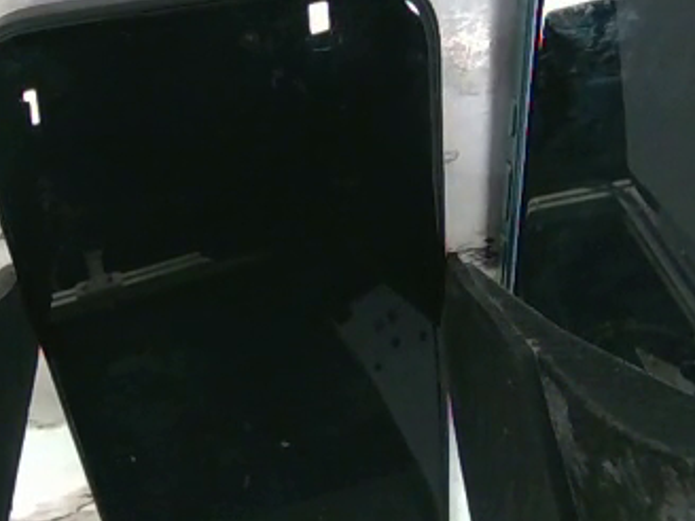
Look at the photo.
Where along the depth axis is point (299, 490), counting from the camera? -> In camera coordinates, point (299, 490) has a depth of 6.6 in.
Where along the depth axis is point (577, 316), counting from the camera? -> In camera coordinates, point (577, 316) has a depth of 6.2 in.
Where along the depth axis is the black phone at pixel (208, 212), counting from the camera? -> In camera coordinates, the black phone at pixel (208, 212) has a depth of 5.2 in.
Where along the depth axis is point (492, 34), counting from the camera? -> In camera coordinates, point (492, 34) has a depth of 5.3 in.
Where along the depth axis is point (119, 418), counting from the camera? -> In camera coordinates, point (119, 418) has a depth of 6.0 in.
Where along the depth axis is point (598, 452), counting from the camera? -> In camera coordinates, point (598, 452) has a depth of 3.1 in.
